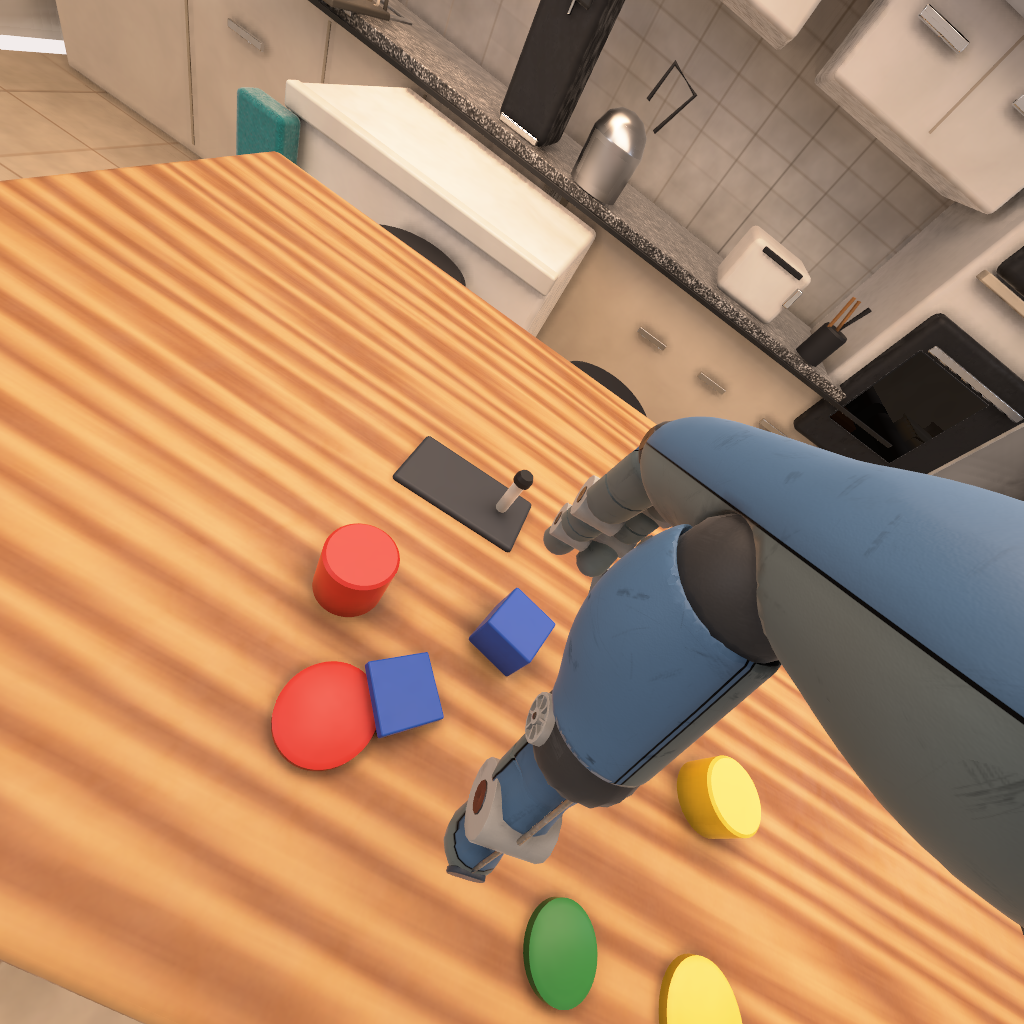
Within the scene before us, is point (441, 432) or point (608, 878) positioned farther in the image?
point (441, 432)

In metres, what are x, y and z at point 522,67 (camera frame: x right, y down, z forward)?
(0.040, -1.689, 1.680)

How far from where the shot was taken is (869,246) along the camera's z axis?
2186 millimetres

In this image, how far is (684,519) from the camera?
0.140m

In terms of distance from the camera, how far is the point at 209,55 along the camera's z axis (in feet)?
6.541

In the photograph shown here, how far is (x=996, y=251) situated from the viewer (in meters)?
1.585

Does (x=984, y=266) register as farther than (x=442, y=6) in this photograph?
No

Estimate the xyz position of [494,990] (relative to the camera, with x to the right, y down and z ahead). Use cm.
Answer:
(-1.3, 36.5, 33.7)

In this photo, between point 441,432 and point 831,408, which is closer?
point 441,432

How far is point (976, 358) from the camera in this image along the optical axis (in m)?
1.744

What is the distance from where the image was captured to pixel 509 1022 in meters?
0.331

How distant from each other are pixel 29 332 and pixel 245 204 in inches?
16.88

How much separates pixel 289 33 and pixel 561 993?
9.749 feet

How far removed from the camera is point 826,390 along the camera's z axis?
6.535ft

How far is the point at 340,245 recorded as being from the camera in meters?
0.787

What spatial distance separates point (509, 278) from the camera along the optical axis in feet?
4.879

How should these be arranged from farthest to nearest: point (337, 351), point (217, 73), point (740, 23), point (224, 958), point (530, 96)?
1. point (217, 73)
2. point (740, 23)
3. point (530, 96)
4. point (337, 351)
5. point (224, 958)

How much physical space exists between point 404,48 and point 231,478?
218.4 centimetres

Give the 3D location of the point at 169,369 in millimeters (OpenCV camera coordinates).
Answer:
(-386, -160, 497)

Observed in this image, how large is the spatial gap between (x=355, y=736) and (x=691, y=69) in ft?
9.464

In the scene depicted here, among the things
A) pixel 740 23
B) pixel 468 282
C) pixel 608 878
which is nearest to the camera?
pixel 608 878

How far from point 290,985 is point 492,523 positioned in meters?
0.434

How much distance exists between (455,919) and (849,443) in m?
2.498
